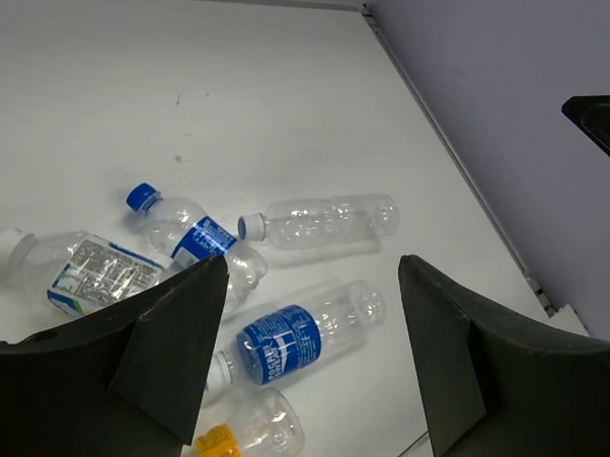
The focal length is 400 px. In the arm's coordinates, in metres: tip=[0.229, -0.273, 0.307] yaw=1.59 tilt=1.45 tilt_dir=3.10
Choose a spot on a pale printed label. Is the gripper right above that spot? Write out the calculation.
Pale printed label: at (90, 273)
Where the gripper would land: (183, 382)
Gap right in the image ≈ -0.096 m
Gap up in the image ≈ 0.069 m
Image right, in the arm's axes = (cos(yaw), sin(yaw)) = (cos(1.59), sin(1.59)) = (-0.019, 1.000)
Image up, in the arm's axes = (-sin(yaw), cos(yaw)) = (-1.000, -0.019)
Move = gap right × image right + gap up × image up = -0.096 × (-0.019, 1.000) + 0.069 × (-1.000, -0.019) = (-0.067, -0.097) m
Target = tip + move = (0.229, -0.273) + (-0.067, -0.097) = (0.162, -0.370) m
Length of the move = √((-0.067)² + (-0.097)²) = 0.118 m
Lined up (within 0.02 m)? 0.118 ≥ 0.02, so no
